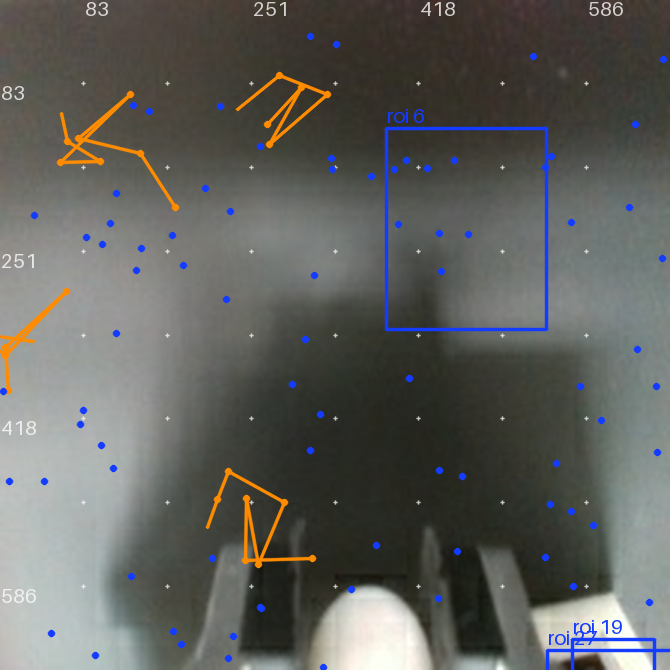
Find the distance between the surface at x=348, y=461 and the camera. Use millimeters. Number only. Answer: 88
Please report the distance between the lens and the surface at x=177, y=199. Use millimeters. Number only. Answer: 74
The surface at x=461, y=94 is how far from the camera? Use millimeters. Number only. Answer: 72
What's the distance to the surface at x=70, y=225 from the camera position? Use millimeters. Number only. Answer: 74
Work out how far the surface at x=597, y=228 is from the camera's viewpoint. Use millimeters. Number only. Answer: 78
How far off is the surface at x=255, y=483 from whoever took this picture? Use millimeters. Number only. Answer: 89
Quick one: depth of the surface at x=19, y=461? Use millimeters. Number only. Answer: 85
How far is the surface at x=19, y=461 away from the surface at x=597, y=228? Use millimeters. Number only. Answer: 103
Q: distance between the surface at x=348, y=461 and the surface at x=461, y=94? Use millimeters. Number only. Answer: 41
